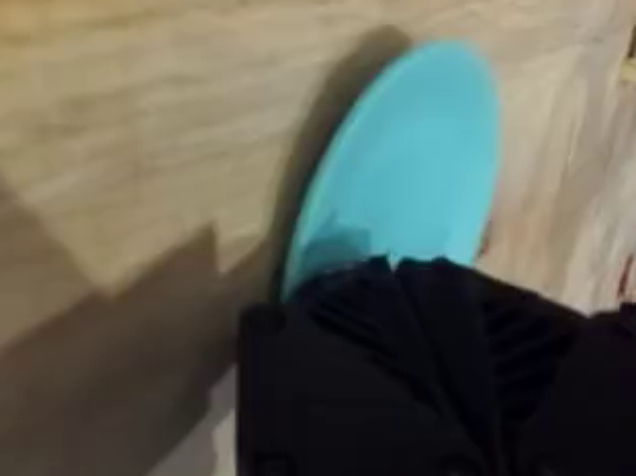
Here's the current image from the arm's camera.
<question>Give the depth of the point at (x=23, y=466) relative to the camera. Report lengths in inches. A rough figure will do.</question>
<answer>5 in</answer>
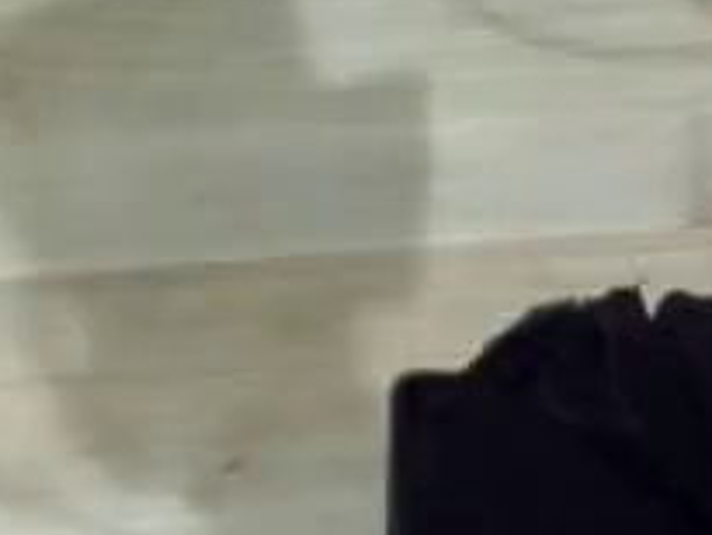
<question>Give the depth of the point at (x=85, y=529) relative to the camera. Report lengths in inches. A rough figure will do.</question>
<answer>18 in</answer>
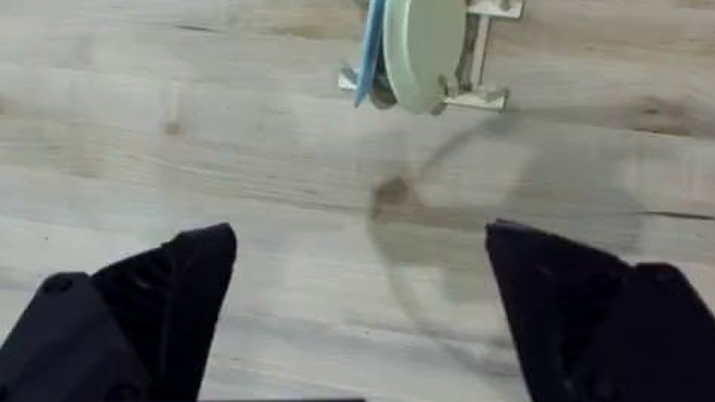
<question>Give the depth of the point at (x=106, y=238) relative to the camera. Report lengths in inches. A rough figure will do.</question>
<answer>19 in</answer>
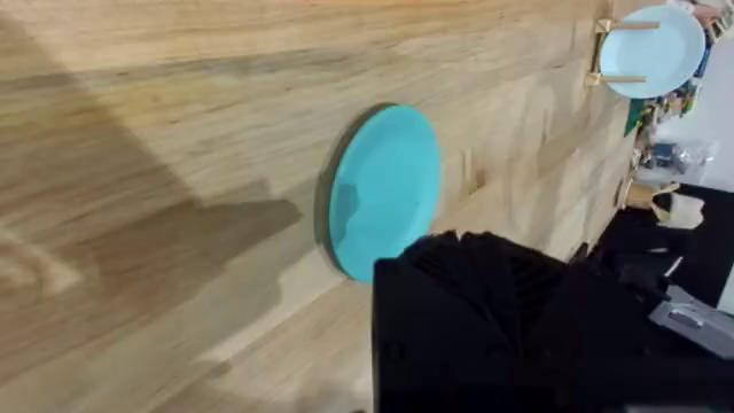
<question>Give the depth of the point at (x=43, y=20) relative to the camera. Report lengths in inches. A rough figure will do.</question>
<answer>5 in</answer>
